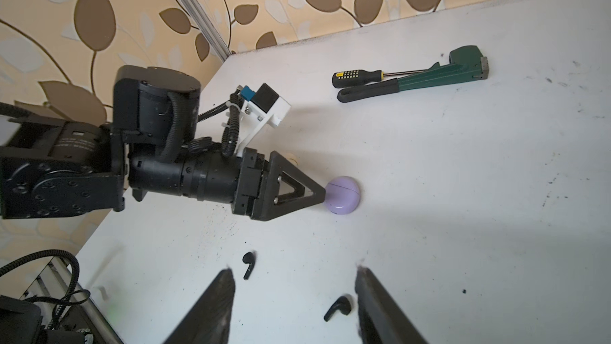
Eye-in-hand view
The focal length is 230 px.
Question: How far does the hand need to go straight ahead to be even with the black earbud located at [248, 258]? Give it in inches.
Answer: 6.3 inches

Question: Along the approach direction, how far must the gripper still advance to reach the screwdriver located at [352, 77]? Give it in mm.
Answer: 373 millimeters

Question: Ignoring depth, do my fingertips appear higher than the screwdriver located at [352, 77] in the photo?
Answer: no

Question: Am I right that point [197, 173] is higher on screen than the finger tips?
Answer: yes

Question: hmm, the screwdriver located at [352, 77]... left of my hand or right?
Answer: right

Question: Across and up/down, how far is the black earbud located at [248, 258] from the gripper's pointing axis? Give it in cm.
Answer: left 6.0 centimeters, then down 18.1 centimeters

